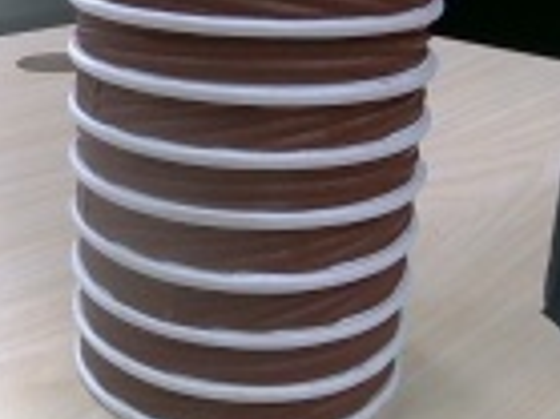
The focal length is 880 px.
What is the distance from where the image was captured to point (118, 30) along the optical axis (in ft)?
0.595

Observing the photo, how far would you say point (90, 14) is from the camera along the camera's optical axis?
18.9cm

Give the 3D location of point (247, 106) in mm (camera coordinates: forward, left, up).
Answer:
(178, 7, 21)

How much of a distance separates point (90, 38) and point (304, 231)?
0.209 feet

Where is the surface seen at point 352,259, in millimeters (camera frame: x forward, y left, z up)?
(200, -15, -11)

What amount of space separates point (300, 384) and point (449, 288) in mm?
99

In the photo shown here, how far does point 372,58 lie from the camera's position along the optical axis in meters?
0.183

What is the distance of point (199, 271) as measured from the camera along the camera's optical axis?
0.628ft

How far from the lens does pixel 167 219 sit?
19.1 cm

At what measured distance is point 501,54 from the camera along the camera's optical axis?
1.941ft

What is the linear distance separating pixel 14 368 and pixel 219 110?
0.100 meters

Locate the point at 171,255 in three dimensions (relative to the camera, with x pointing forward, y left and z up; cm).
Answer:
(19.4, 2.5, -1.0)

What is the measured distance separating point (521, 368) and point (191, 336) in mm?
100

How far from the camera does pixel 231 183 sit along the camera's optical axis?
184mm

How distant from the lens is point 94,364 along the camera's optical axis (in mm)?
218

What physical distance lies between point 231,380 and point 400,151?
0.064 metres

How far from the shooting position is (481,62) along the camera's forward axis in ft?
1.881
